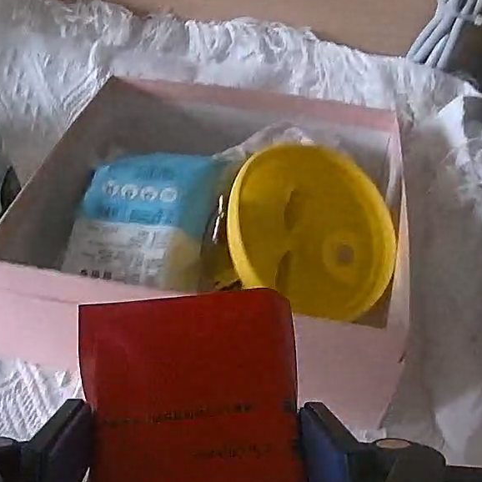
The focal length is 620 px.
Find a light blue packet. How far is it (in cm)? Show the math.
Location: (130, 213)
Edge pixels: (82, 200), (213, 228)
Apparent span = √((213 - 82)² + (228 - 200)²) = 134 px
Actual span ≈ 6.8 cm
Distance = focal length × actual span / apparent span = 620 × 6.8 / 134 = 31.5 cm
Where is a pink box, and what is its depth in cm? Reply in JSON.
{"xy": [34, 297], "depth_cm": 26.3}
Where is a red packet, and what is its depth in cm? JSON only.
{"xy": [188, 397], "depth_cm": 11.6}
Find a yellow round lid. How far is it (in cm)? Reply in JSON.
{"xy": [309, 230], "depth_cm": 30.8}
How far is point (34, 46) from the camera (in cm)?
44.1
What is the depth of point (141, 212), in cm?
30.2
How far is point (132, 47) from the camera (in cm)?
44.6
